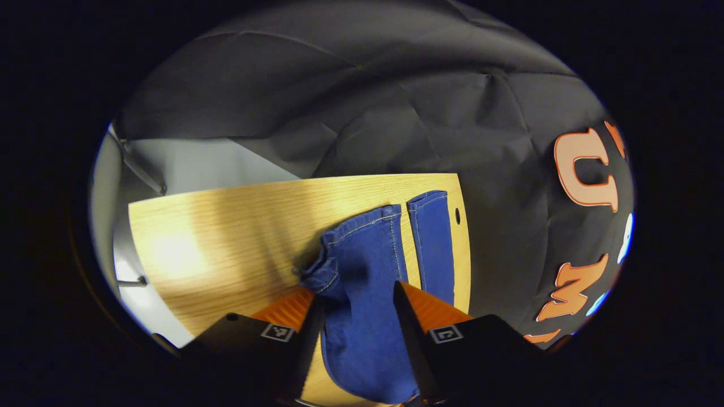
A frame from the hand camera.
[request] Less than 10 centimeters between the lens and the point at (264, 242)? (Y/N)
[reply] N
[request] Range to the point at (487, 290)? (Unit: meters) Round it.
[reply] 0.61 meters
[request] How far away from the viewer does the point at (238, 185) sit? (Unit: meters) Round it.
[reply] 0.79 meters
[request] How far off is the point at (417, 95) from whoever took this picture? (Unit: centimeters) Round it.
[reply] 50 centimeters
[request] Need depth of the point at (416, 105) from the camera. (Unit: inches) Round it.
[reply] 21 inches
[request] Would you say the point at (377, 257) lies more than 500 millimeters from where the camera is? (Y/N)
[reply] N
